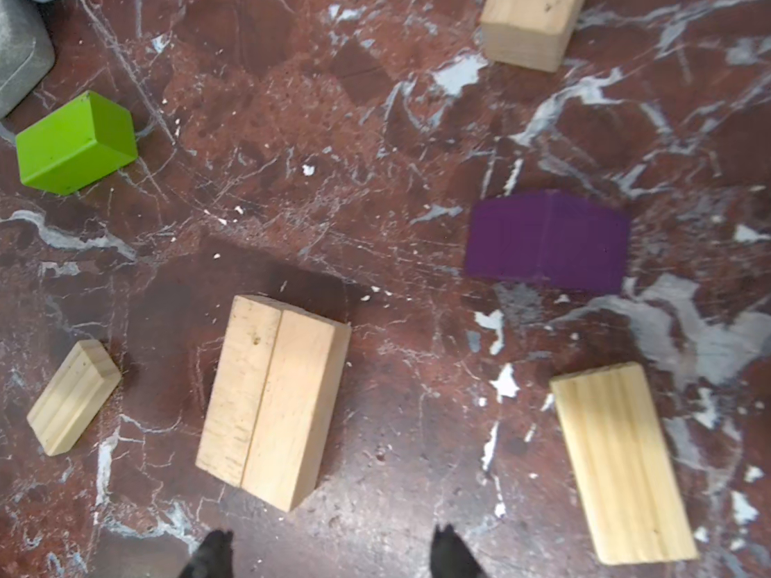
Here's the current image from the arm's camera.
Of the two sideways gaps around the lime-green brick located at (78, 142), is the gap to the left border the smaller one?
A: no
B: yes

B

Moving straight at a fixed speed, which of the purple block located at (545, 241) or the lime-green brick located at (78, 142) would take the camera fewer seconds to touch?
A: the purple block
B: the lime-green brick

A

If you removed whichever of the paired bricks or the purple block located at (545, 241) is further left in the image, which would remain?
A: the purple block
B: the paired bricks

A

Imagine walking toward the camera from a point far beyond both objects along its line of sight. Which would you reach second, the purple block located at (545, 241) or the lime-green brick located at (78, 142)?
A: the lime-green brick
B: the purple block

B

If each half of the frame held a separate inventory, which half's inventory, right or left, would be missing the purple block located at (545, 241)?
A: left
B: right

A

Suppose the lime-green brick located at (78, 142) gets towed away from the paired bricks. Which side of the lime-green brick located at (78, 142) is at the back, right or left?
A: right
B: left

A

